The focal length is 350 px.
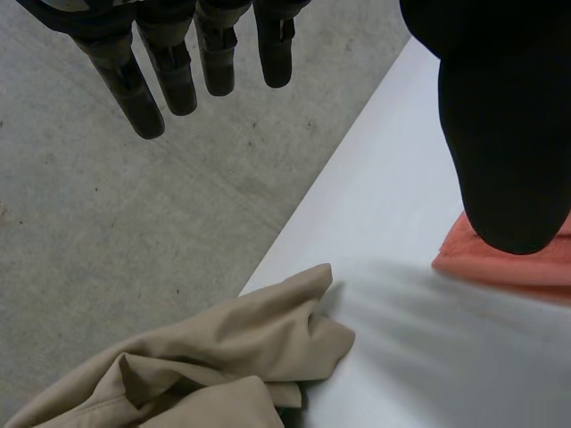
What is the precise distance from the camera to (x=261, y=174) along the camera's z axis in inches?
27.52

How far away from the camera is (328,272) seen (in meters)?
0.34

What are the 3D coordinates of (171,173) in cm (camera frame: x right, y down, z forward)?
(-21.1, -8.0, 64.3)

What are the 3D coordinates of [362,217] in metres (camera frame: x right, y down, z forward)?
(0.094, 0.000, 0.434)

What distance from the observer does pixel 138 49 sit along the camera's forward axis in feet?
2.04

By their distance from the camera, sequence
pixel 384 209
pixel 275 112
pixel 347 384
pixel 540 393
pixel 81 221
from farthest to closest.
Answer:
pixel 275 112
pixel 81 221
pixel 384 209
pixel 347 384
pixel 540 393

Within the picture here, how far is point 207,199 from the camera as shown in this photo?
2.178 feet

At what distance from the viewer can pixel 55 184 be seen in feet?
1.91

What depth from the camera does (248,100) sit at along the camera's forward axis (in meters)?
0.69

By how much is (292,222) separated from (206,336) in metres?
0.45

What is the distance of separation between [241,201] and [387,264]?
1.333ft

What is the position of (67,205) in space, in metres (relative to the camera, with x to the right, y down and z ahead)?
(-0.370, -0.019, 0.587)

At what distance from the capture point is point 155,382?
236 millimetres

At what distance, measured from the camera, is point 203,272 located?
66.1 centimetres

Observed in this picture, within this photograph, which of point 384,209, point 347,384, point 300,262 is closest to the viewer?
point 347,384

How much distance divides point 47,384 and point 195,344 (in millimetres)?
511

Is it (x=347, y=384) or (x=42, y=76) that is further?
(x=42, y=76)

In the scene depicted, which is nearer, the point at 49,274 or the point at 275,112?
the point at 49,274

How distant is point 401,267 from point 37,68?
0.65 metres

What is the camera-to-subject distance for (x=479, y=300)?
0.747ft

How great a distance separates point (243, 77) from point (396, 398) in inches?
24.58

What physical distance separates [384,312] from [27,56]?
672 millimetres

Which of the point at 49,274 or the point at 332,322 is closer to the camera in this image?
the point at 332,322
